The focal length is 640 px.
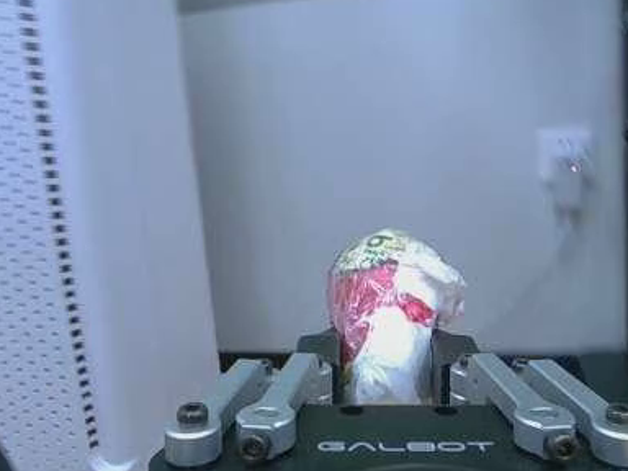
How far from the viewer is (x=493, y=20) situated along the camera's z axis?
38.37 inches

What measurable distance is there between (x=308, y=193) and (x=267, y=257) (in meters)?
0.142

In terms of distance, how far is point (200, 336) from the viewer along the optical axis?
861 mm

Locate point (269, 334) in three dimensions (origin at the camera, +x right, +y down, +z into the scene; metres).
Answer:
(-0.080, 0.181, 1.195)

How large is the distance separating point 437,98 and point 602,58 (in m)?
0.260

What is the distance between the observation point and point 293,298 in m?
1.166

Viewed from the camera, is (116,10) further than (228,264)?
No

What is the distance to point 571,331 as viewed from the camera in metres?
1.036

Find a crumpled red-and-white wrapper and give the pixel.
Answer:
(391,311)

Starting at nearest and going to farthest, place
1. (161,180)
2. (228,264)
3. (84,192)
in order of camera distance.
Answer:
1. (84,192)
2. (161,180)
3. (228,264)

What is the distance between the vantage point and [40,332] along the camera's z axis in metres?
0.684

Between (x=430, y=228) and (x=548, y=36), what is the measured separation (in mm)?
358

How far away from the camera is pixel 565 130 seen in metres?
0.978

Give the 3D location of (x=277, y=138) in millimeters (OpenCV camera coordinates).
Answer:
(-62, -170, 1113)

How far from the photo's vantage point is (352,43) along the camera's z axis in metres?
1.043

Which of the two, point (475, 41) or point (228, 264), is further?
point (228, 264)

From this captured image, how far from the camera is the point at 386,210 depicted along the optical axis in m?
1.085

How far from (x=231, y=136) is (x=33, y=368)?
1.841 ft
